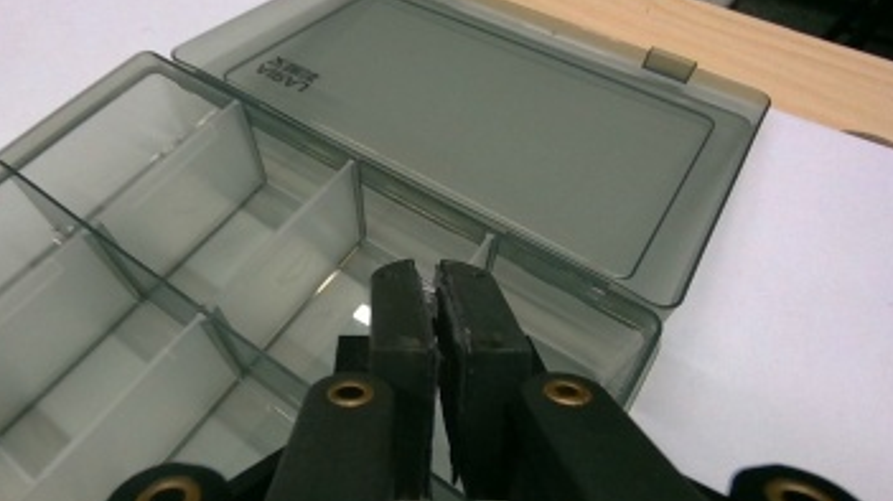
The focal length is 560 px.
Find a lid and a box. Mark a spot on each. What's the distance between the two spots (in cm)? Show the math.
Lid: pixel (571, 133), depth ≈ 22.0 cm
Box: pixel (97, 311), depth ≈ 17.7 cm
Offset across the image ≈ 18.0 cm
Depth offset = 22.0 - 17.7 = 4.3 cm
Distance = √(offset across the image² + depth offset²) = √(18.0² + 4.3²) = 18.5 cm
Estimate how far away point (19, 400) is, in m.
0.168
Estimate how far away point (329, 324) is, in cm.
18.4
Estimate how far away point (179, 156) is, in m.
0.175
